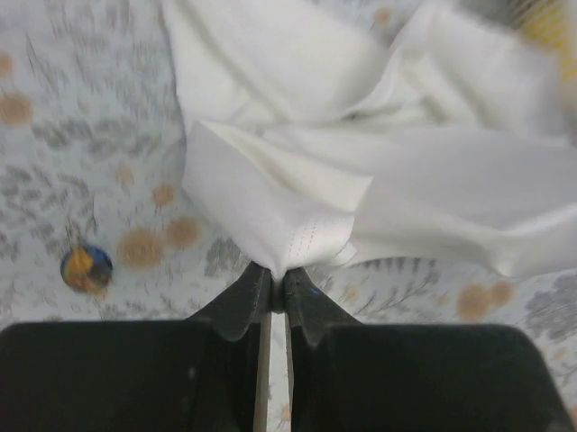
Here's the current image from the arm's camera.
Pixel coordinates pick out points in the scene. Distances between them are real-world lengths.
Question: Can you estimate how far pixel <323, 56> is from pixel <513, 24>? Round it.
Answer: About 22 centimetres.

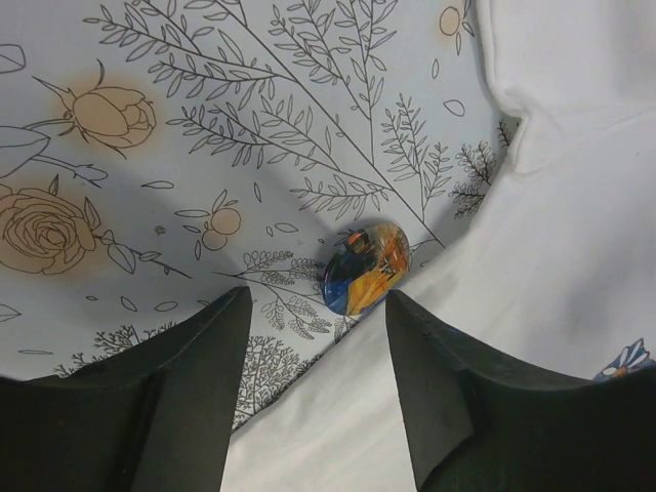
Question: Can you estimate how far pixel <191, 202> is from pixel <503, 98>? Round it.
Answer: About 12 centimetres.

